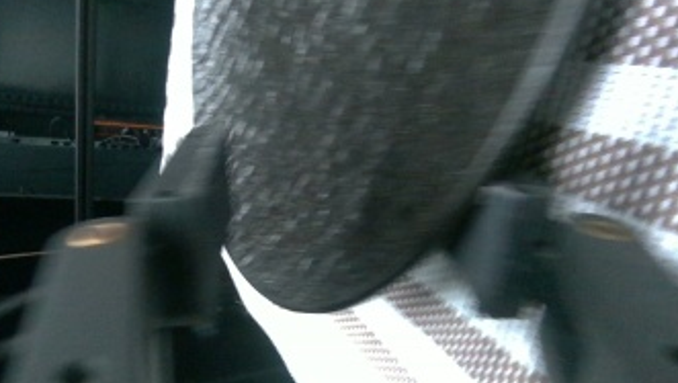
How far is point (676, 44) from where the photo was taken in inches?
2.67

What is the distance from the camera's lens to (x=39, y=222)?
107.5 cm

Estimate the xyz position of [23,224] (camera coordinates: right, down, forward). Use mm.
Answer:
(-796, 83, 1058)

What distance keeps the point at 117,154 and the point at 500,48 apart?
1384 mm

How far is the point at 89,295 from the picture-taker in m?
0.06

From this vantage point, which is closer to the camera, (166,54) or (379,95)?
(379,95)

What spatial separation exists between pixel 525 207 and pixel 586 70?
2.9 centimetres

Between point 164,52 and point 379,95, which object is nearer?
point 379,95

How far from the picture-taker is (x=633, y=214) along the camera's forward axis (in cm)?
7.0

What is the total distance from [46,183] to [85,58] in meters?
0.40

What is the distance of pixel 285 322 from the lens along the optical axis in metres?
0.18

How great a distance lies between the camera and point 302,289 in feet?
0.43

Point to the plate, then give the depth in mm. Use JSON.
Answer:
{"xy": [363, 95], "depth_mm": 107}

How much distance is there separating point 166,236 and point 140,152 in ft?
4.54

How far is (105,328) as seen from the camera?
0.06m

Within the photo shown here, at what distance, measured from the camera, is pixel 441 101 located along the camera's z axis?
0.295 ft

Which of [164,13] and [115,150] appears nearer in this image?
[115,150]

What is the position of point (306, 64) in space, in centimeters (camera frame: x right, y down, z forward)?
(-1.0, -3.8, 13.4)
